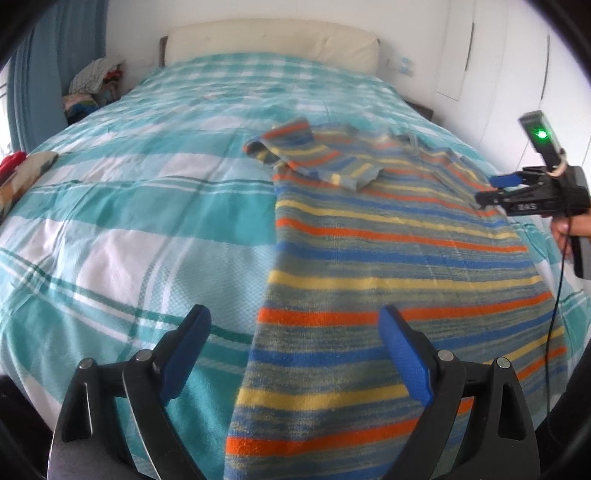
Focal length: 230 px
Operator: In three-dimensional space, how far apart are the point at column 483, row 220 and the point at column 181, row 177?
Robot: 15.6 inches
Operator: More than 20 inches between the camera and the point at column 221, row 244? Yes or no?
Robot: no
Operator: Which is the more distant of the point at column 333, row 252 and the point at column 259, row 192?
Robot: the point at column 259, row 192
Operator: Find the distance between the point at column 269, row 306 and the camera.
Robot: 5.3 inches
